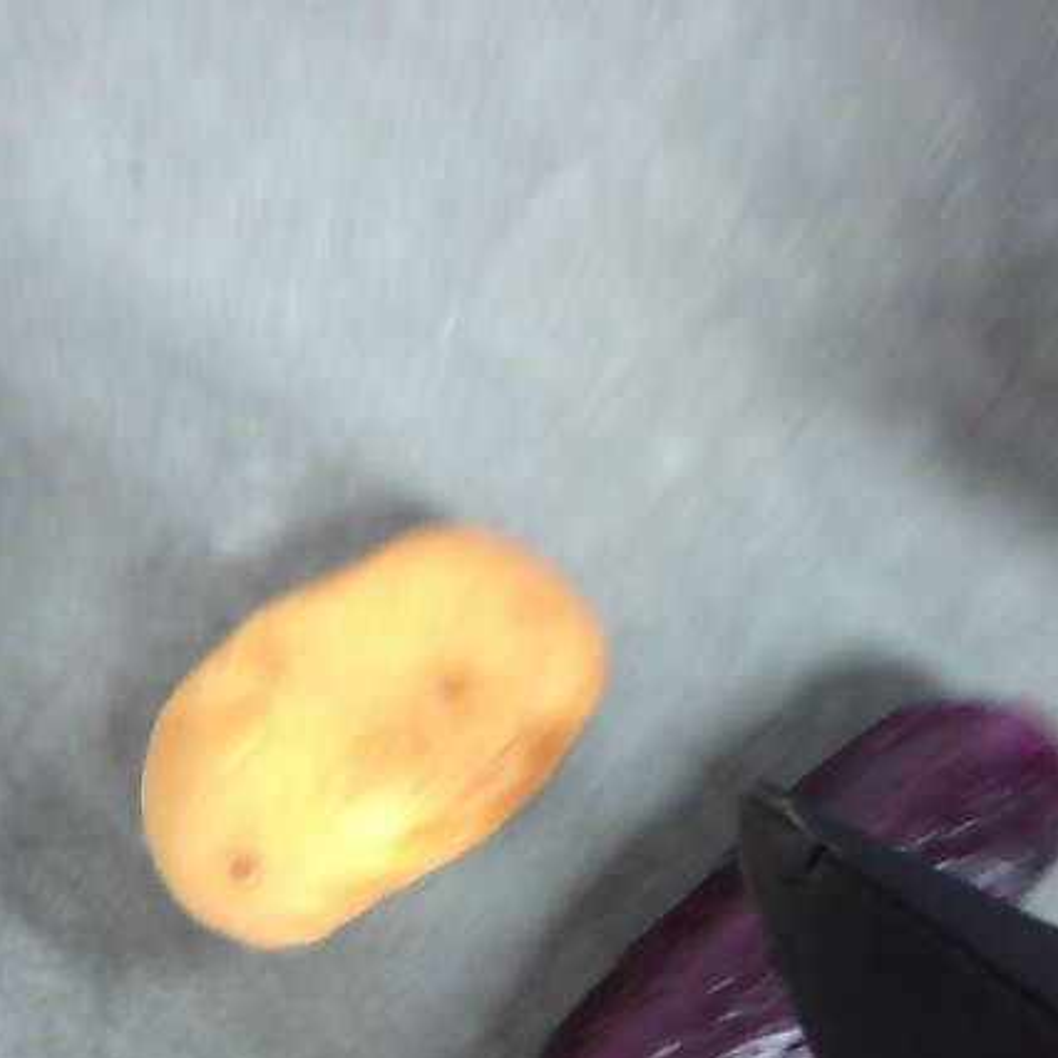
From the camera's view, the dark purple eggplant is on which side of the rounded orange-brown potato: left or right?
Right.
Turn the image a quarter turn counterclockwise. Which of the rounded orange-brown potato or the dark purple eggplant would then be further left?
The rounded orange-brown potato.
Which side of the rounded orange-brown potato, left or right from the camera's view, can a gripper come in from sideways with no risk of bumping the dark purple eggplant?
Left.
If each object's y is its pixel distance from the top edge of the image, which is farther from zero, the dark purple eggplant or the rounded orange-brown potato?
The dark purple eggplant.
